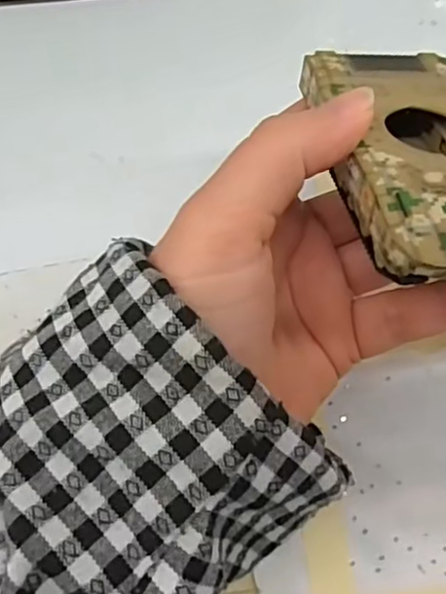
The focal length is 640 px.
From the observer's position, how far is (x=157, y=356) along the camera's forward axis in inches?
5.65

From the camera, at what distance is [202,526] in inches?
5.51

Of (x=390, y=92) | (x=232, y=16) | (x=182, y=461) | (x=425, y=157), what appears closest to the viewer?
(x=182, y=461)

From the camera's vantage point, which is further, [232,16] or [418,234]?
[232,16]

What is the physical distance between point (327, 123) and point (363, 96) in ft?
0.04

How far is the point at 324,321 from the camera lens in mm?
199

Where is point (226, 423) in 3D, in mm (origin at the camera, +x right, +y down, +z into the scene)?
(1, 27, 140)

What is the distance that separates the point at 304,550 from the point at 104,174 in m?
0.17

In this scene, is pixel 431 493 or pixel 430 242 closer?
pixel 430 242

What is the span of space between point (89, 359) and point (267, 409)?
0.04 m

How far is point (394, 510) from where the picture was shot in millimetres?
231

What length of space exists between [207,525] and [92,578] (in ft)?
0.09

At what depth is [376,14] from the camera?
289 mm

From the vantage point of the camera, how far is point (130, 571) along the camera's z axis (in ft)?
0.46

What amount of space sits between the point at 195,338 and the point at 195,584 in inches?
2.07

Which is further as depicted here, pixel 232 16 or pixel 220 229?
pixel 232 16

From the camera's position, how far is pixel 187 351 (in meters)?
0.14

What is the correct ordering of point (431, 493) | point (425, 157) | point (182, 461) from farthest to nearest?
point (431, 493) → point (425, 157) → point (182, 461)

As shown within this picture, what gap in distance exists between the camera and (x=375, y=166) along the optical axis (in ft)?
0.52

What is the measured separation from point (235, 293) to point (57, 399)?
47 mm

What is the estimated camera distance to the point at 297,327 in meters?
0.20

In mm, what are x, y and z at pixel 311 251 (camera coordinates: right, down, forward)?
(28, -15, 202)

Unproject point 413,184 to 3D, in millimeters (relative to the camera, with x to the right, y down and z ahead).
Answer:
(46, -27, 152)
